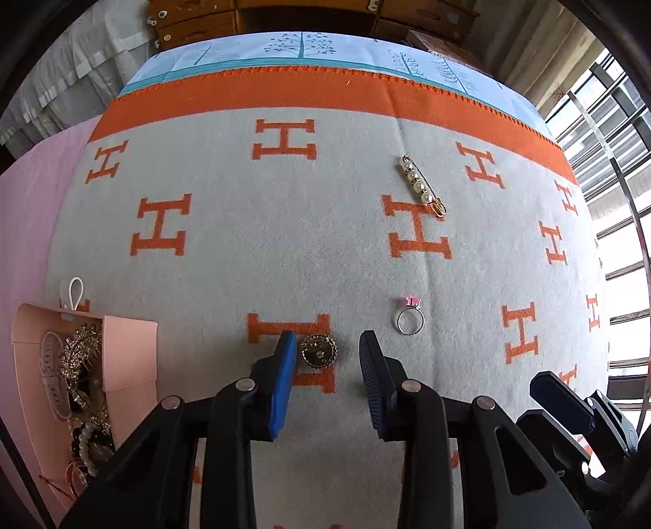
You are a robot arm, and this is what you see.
Prompt: I want the one farther from the camera, point 452,219 or point 258,453. Tell me briefly.
Response: Point 452,219 is farther.

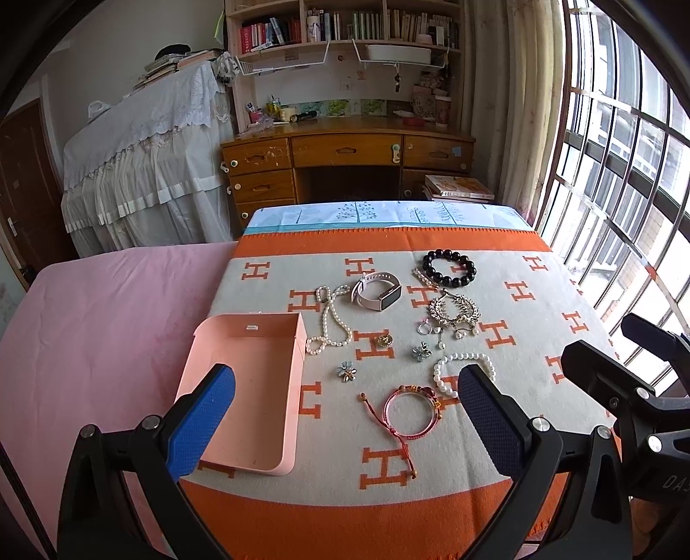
Prompt: I want the one farther from the camera, point 300,103 or point 194,360. Tell me briefly.
Response: Point 300,103 is farther.

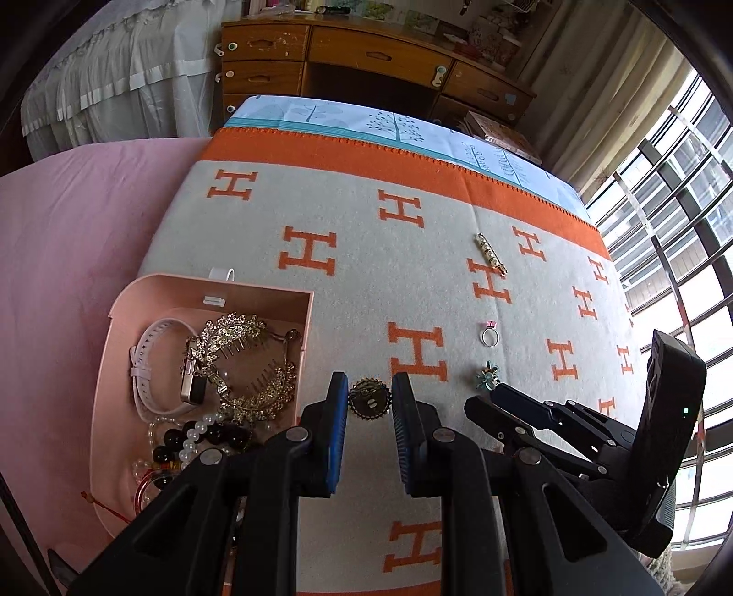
Prompt: I want the one farther from the camera, point 446,192 or point 300,280. Tell me briefly.
Response: Point 446,192 is farther.

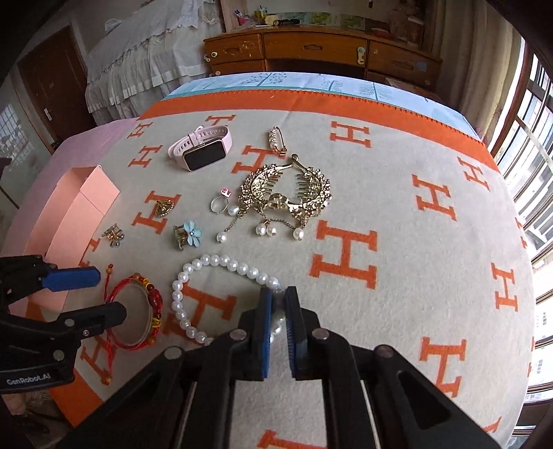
Prompt: I want the one farther from the camera, point 168,87 or point 212,84. Tell me briefly.
Response: Point 168,87 is farther.

